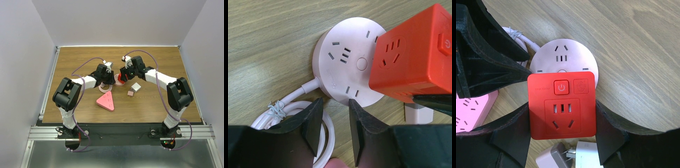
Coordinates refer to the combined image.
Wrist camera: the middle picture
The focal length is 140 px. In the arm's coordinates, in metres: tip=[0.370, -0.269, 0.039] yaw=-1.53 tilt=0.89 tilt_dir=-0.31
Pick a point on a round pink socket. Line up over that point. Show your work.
Round pink socket: at (343, 66)
Going straight down, the gripper lands at: (335, 100)
Offset right in the image ≈ 0.007 m
Offset up in the image ≈ 0.036 m
Image right, in the arm's axes = (cos(yaw), sin(yaw)) = (cos(-1.53), sin(-1.53)) = (0.041, -0.999)
Image up, in the arm's axes = (-sin(yaw), cos(yaw)) = (0.999, 0.041)
Move = offset right × image right + offset up × image up = 0.007 × (0.041, -0.999) + 0.036 × (0.999, 0.041) = (0.036, -0.006) m
Goal = tip + move = (0.370, -0.269) + (0.036, -0.006) = (0.406, -0.275) m
Distance to move = √(0.036² + (-0.006)²) = 0.036 m
Lined up already (within 0.02 m)? 0.036 ≥ 0.02, so no
